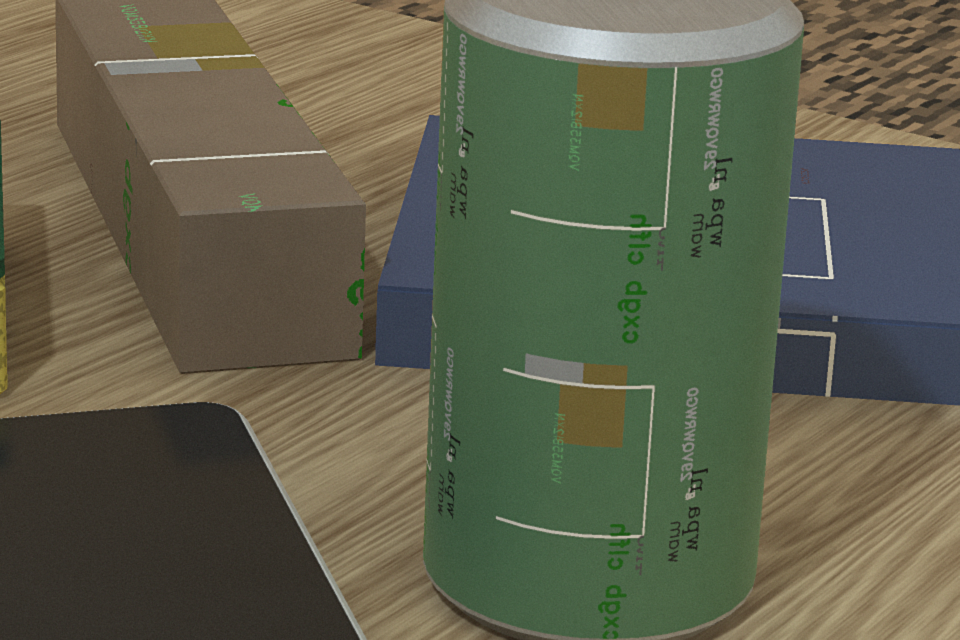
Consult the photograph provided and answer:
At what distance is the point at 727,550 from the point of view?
542 millimetres

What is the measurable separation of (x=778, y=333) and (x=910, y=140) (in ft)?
0.65

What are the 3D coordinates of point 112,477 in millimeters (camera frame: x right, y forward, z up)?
(-75, 585, -32)

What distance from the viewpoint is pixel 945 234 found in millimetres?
706

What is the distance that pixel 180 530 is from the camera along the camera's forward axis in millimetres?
564

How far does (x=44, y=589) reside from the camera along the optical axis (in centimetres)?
53.9

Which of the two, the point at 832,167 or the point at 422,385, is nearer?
the point at 422,385

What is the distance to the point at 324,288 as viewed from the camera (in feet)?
2.16

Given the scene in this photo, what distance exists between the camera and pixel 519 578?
0.54 meters

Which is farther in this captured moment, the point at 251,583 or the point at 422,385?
the point at 422,385

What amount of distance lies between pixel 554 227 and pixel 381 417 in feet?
0.46

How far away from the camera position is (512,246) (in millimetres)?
514

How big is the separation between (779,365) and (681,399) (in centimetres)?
14.0

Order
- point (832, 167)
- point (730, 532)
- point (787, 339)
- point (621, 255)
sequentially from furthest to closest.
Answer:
point (832, 167)
point (787, 339)
point (730, 532)
point (621, 255)

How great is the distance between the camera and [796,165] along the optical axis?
2.461ft

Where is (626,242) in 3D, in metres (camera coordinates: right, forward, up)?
(0.026, 0.507, 0.014)

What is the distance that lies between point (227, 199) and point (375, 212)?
115 mm
